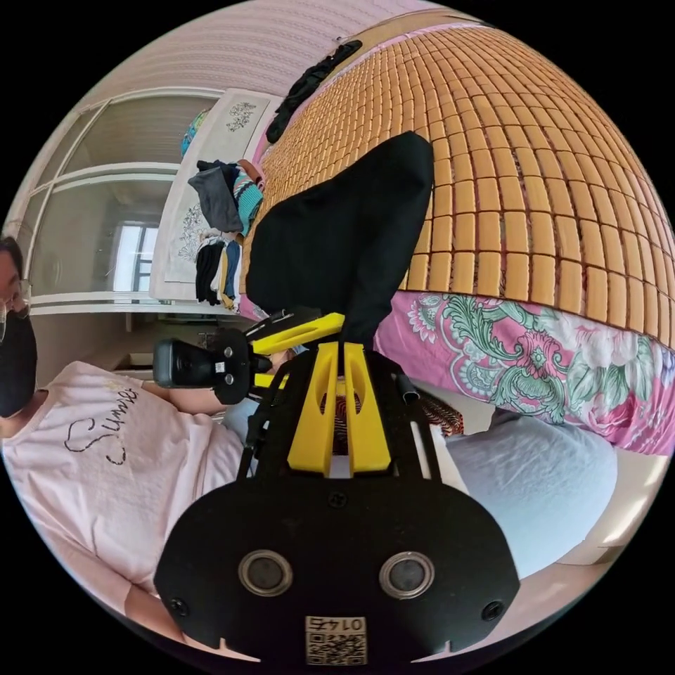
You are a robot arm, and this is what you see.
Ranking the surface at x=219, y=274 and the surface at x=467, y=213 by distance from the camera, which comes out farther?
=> the surface at x=219, y=274
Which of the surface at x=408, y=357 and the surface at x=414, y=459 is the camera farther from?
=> the surface at x=408, y=357
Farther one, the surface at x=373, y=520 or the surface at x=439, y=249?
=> the surface at x=439, y=249
